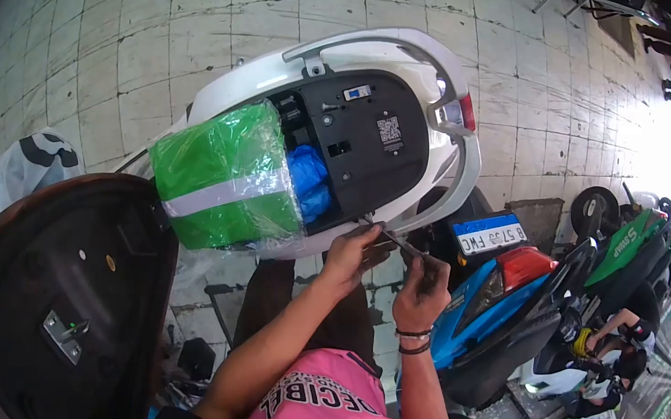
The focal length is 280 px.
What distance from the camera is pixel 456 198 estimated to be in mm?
486

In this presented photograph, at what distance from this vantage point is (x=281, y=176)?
1.563 feet

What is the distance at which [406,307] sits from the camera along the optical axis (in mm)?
397

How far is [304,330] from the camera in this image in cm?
38.3

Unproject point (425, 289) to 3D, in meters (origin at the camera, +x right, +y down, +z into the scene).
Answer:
(0.141, 0.125, 0.410)

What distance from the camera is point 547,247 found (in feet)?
5.627

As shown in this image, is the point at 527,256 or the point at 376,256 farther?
the point at 527,256

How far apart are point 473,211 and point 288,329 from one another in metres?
0.754

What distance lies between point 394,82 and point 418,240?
0.760 m

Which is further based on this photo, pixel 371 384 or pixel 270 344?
pixel 371 384

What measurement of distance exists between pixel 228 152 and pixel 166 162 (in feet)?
0.399

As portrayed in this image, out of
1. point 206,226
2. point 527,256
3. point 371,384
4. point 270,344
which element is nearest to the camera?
point 270,344

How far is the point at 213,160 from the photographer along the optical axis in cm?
44.9

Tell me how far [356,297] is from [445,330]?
0.336 metres

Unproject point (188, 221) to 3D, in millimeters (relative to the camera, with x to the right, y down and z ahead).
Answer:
(-288, 19, 495)

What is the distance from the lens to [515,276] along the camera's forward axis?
0.598 meters

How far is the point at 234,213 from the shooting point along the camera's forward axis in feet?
1.597

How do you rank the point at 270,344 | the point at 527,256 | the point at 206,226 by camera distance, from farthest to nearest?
the point at 527,256, the point at 206,226, the point at 270,344

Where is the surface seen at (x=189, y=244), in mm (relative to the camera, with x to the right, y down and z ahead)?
(-308, 69, 531)

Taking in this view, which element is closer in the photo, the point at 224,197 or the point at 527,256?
the point at 224,197

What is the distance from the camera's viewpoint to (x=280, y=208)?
49.1 cm

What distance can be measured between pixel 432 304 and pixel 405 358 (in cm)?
10.7

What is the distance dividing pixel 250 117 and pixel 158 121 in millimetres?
976
